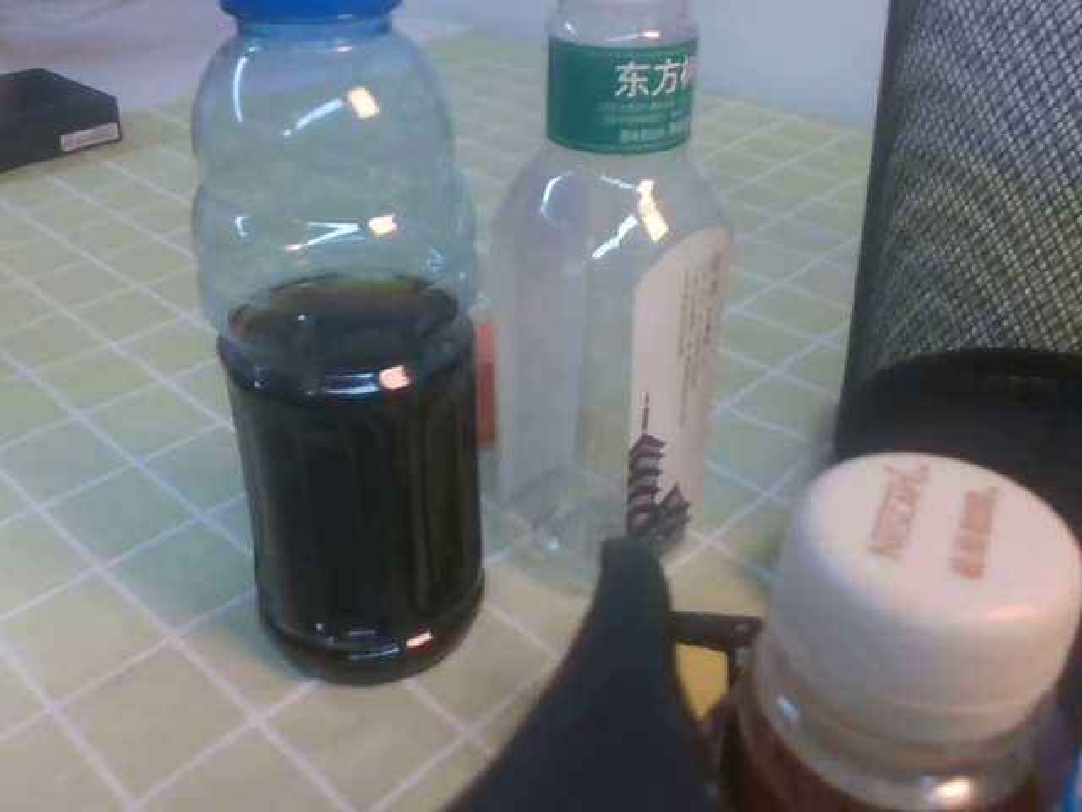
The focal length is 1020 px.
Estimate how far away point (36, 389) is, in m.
0.44
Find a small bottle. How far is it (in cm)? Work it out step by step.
Pixel: (611, 232)
Edges: (494, 285), (724, 285)
Span in the image = 724 - 494 = 230 px
True span ≈ 6.7 cm
Depth = focal length * true span / span in the image = 1020 * 6.7 / 230 = 29.7 cm
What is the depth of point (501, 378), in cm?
32.7
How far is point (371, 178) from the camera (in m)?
0.24
